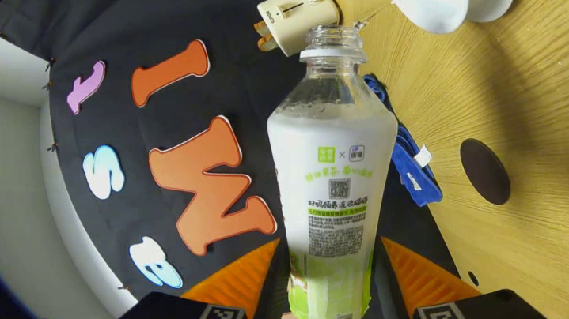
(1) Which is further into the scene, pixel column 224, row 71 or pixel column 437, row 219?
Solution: pixel column 224, row 71
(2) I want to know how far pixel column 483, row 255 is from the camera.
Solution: about 13.9 inches
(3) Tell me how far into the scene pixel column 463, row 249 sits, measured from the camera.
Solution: about 17.6 inches
